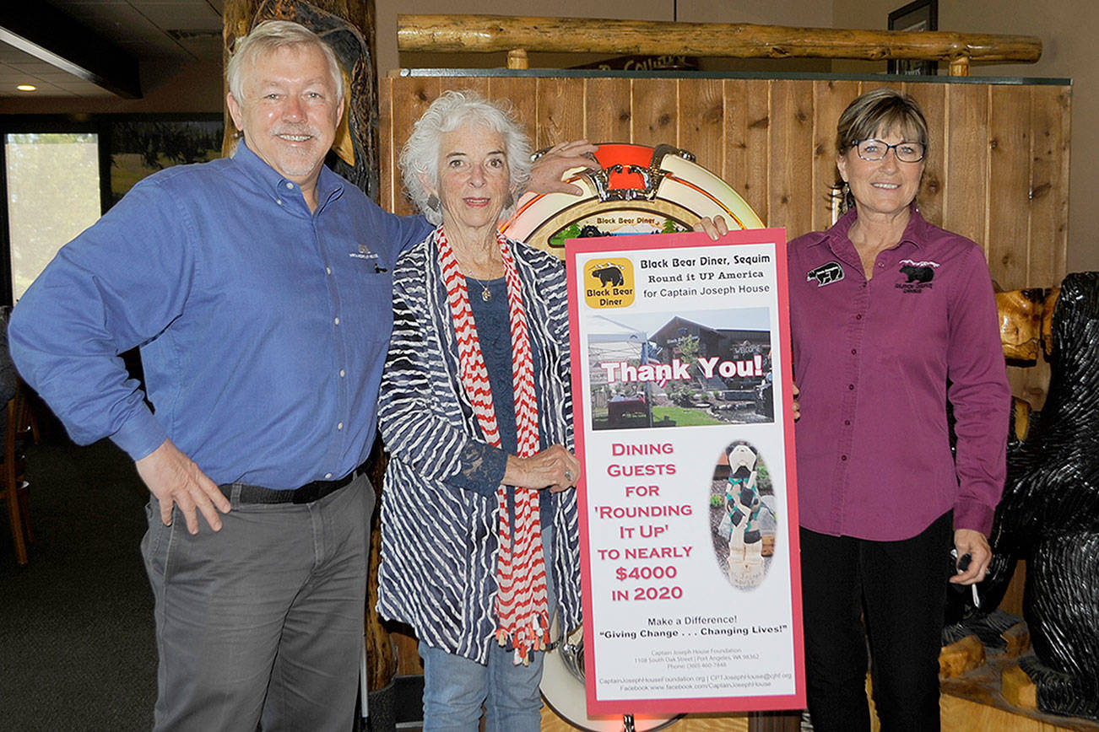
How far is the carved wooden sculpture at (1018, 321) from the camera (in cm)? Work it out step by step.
Edges: (1018, 290), (1023, 362)
Actual size ≈ 18.6 cm
Size in pixels = sqrt((1023 - 1018)^2 + (362 - 290)^2) = 72 px
Focal length ≈ 920 px
Distance from the camera = focal length * actual size / size in pixels = 920 * 18.6 / 72 = 237.7 cm
